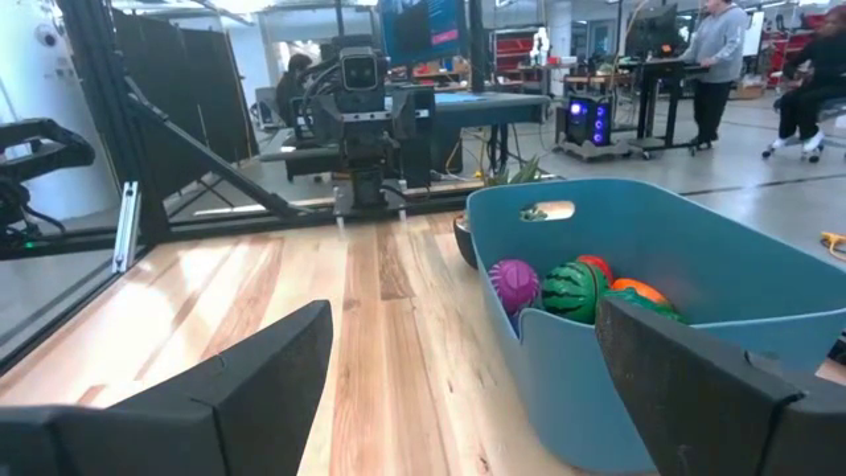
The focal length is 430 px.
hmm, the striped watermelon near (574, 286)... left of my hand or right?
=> Right.
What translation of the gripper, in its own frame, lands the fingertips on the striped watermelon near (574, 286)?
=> 0.121 m to the right, 0.116 m down, 0.248 m forward.
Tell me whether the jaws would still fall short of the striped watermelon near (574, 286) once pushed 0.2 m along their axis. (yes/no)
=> Yes.
